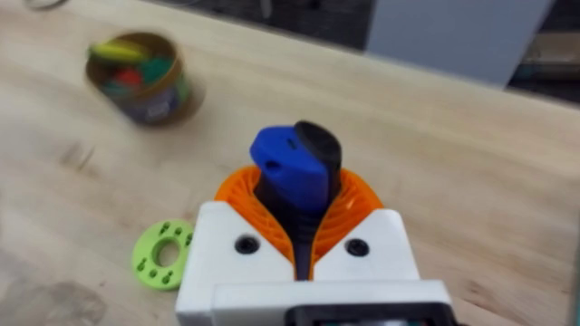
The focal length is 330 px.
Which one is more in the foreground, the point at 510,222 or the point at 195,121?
The point at 510,222.
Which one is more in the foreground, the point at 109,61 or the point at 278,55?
The point at 109,61.
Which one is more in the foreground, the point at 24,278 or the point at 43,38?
The point at 24,278.
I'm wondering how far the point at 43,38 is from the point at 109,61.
0.298 meters.
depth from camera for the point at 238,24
0.664 meters.
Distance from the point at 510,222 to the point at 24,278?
0.663 meters.
